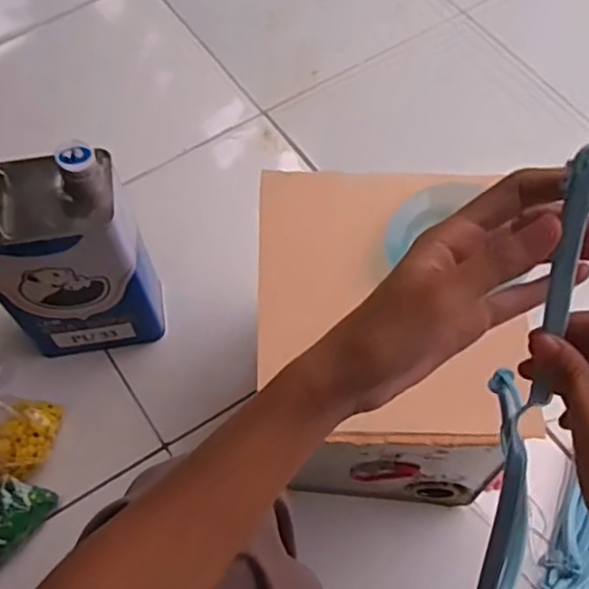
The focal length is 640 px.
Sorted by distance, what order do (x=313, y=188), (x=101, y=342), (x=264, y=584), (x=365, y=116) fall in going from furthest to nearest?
1. (x=365, y=116)
2. (x=101, y=342)
3. (x=313, y=188)
4. (x=264, y=584)

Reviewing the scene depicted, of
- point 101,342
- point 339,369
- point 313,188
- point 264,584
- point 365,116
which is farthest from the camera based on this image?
point 365,116

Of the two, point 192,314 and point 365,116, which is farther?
point 365,116

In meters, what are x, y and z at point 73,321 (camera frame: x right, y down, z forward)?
(-0.262, 0.035, 0.754)

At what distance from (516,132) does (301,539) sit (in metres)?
0.630

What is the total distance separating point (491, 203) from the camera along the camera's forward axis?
0.279 meters

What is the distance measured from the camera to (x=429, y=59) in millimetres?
989

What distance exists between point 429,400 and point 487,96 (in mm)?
487

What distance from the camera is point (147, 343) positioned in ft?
2.744

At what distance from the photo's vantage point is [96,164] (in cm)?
65.9

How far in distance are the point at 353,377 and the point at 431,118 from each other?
0.770 meters

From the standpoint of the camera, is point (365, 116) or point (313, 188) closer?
point (313, 188)

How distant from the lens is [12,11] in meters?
1.601

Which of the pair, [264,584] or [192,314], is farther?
[192,314]

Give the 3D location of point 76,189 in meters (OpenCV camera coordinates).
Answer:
(-0.218, -0.100, 0.657)

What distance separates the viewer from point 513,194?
276 mm

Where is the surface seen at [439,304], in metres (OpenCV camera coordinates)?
(0.058, 0.006, 0.260)

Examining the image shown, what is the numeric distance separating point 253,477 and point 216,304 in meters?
0.630

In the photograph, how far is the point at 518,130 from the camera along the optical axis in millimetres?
935

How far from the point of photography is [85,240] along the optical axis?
649 mm

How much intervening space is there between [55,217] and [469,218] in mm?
484

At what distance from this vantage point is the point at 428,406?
687 millimetres

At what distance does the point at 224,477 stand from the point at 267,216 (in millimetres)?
385
